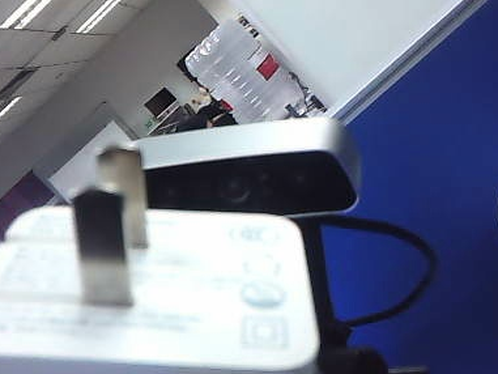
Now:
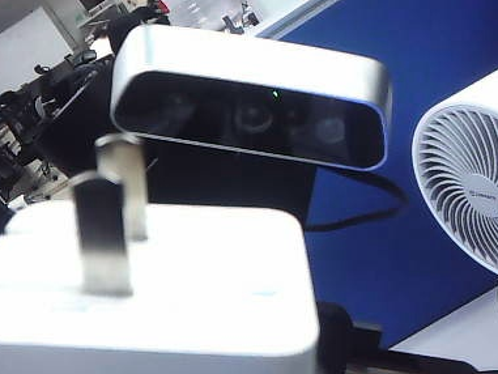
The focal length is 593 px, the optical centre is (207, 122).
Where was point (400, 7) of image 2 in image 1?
[458, 81]
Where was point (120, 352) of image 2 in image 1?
moved
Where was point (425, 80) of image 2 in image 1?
out of view
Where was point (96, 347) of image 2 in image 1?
moved
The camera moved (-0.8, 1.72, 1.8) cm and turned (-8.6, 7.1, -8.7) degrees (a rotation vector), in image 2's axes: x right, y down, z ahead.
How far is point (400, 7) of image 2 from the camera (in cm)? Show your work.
Same point in image 1: (458, 81)
Lens distortion: small
Without the rotation = (458, 81) rotated by (8.6, -7.1, 8.7) degrees = (389, 26)
Disparity in y = 26 − 7 = 19 px
Pixels from centre = 26 − 122 = -96 px
Depth = (focal length × move down − pixels from centre × move ahead) / disparity = (593 × 1.72 − (-96) × 1.8) / 19 = (1019.96 − (-172.8)) / 19 = 1192.76 / 19 = 62.8 cm
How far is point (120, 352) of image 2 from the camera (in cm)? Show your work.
Same point in image 1: it moved, so can't triangulate
Estimated depth ≈ 6.6 cm
